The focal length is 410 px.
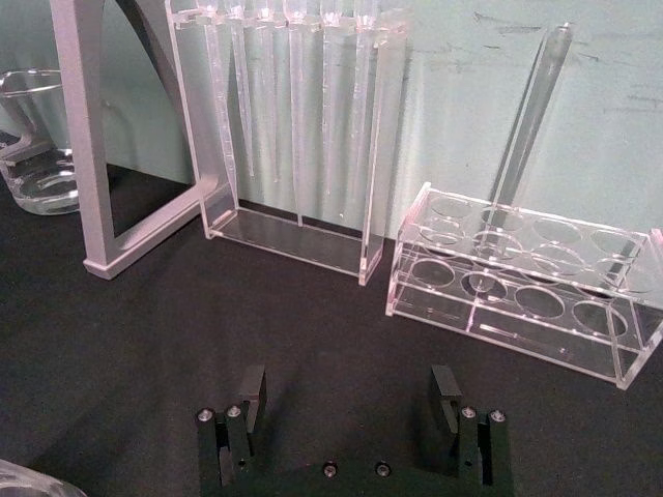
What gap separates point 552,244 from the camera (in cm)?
29.4

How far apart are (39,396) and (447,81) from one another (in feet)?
1.066

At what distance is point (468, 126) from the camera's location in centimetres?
29.3

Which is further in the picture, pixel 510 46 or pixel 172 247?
pixel 172 247

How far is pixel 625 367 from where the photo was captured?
9.85 inches

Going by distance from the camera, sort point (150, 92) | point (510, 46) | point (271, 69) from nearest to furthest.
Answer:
point (510, 46) < point (271, 69) < point (150, 92)

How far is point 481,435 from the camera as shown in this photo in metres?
0.134

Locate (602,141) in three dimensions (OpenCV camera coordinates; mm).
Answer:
(178, -70, 262)

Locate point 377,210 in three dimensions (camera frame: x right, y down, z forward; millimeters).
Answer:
(40, -31, 333)

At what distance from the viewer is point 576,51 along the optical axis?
243 mm

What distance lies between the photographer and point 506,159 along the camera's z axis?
0.294 metres

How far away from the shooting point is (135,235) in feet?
1.126

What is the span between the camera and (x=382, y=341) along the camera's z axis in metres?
0.272

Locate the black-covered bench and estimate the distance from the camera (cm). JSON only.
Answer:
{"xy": [155, 341], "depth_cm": 26.8}

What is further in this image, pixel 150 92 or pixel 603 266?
pixel 150 92

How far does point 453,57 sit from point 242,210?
0.728 feet

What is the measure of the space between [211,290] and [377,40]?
0.206 m

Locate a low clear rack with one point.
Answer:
(524, 280)

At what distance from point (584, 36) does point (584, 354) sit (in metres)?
0.195
